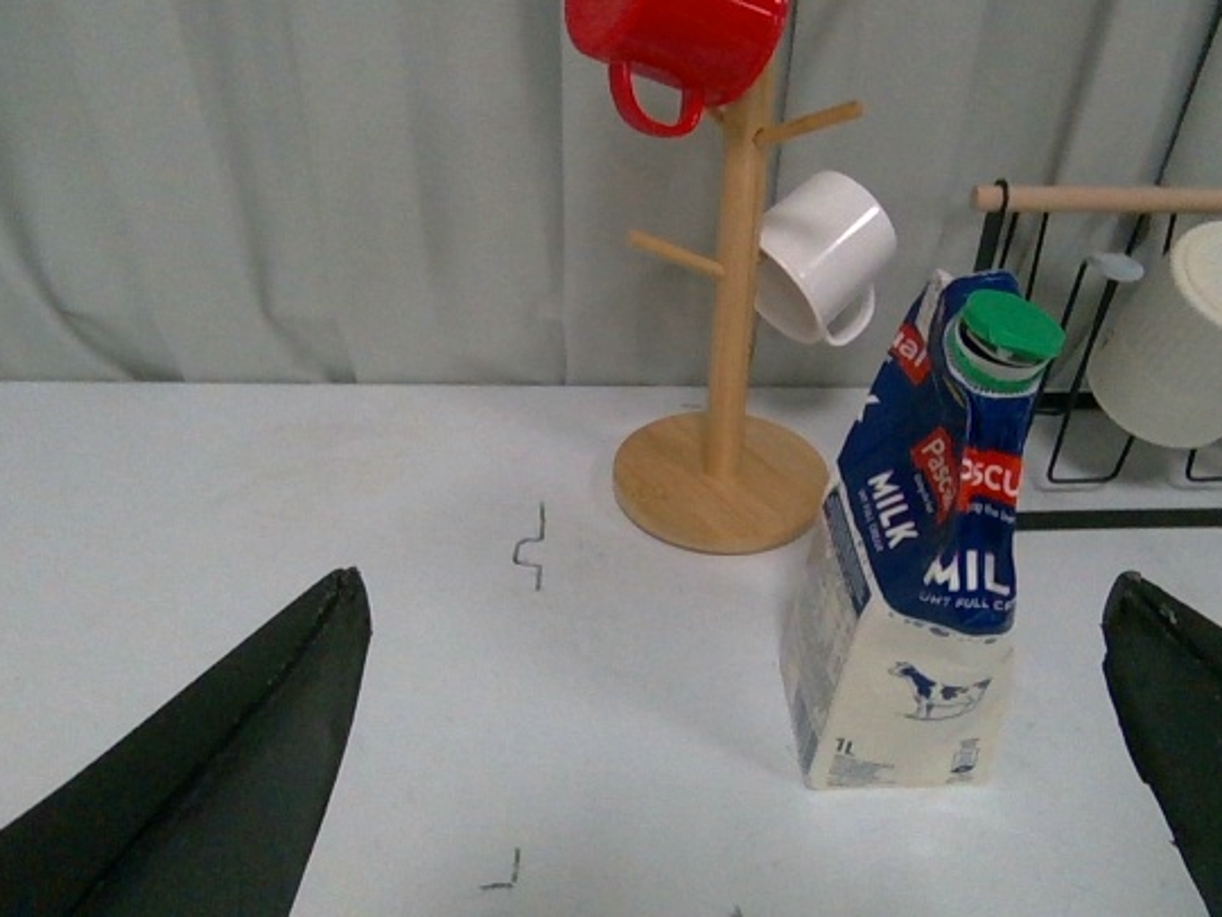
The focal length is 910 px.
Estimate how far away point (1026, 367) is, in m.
0.261
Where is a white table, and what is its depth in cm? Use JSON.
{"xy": [256, 488], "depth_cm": 53.5}
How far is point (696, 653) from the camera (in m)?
0.432
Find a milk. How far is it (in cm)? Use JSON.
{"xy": [918, 592], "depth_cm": 29.4}
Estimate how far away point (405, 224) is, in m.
0.540
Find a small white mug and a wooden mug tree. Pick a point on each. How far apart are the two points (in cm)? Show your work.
Small white mug: pixel (823, 256), depth ≈ 46.0 cm
Wooden mug tree: pixel (728, 376), depth ≈ 48.7 cm
Gap across the image ≈ 7.6 cm
Depth gap = 48.7 - 46.0 = 2.7 cm
Total distance = √(gap across the image² + depth gap²) = √(7.6² + 2.7²) = 8.1 cm
